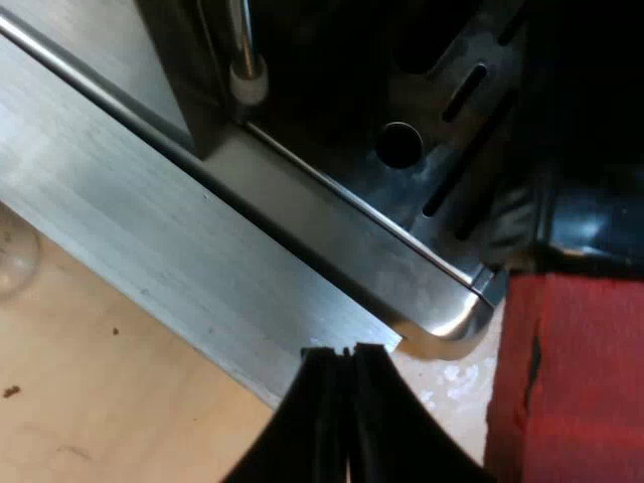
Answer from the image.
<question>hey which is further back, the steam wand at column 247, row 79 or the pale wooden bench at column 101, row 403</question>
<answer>pale wooden bench</answer>
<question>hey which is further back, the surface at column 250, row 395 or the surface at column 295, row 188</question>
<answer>surface at column 250, row 395</answer>
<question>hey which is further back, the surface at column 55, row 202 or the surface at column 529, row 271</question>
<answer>surface at column 55, row 202</answer>
